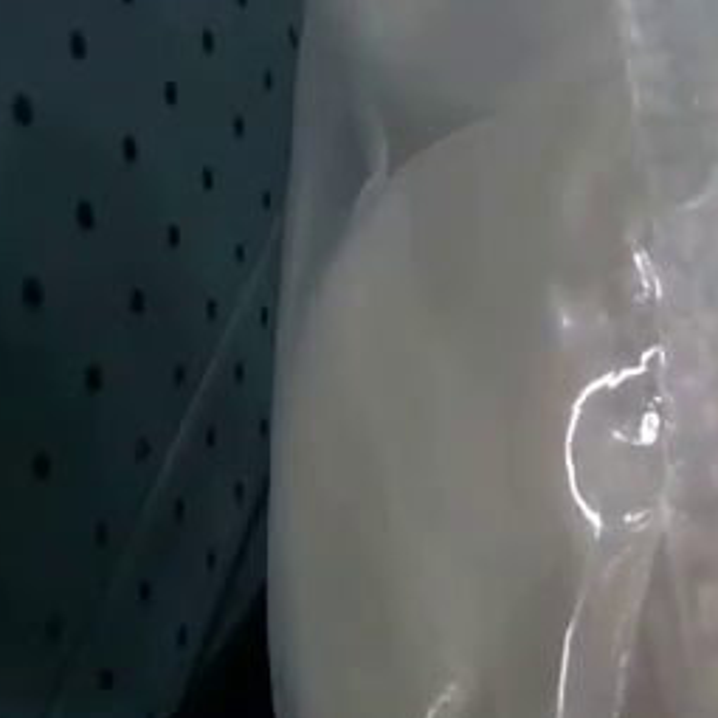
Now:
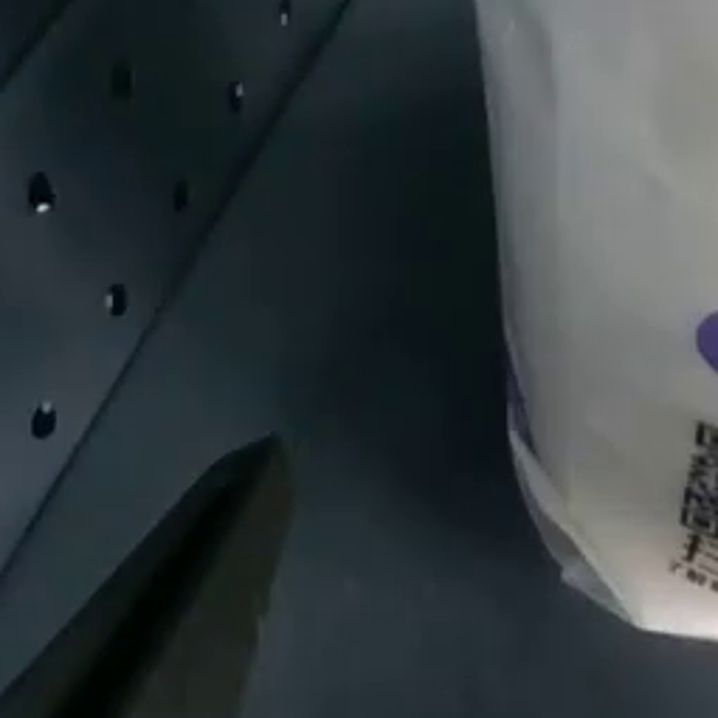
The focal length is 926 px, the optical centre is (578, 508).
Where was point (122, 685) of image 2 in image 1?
on the gripper
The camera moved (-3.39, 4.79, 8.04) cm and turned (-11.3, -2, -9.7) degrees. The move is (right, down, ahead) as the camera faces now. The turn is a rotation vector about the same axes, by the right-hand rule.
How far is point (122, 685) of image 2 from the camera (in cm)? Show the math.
Match in image 1: it moves with the camera, so can't triangulate
Depth by eye ≈ 8.8 cm
